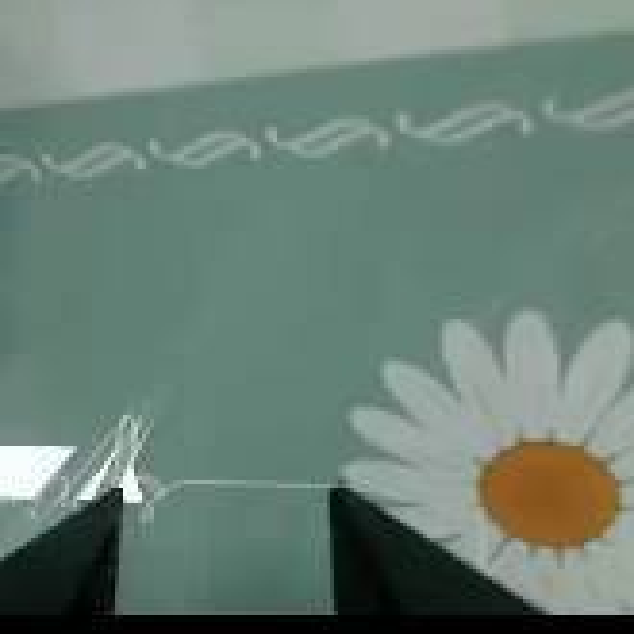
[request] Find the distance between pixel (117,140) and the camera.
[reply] 26.2 centimetres.
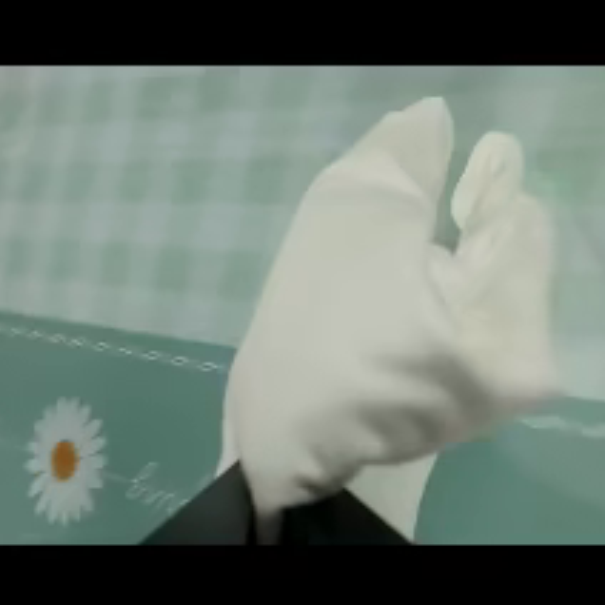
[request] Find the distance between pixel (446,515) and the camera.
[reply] 43.5 centimetres.
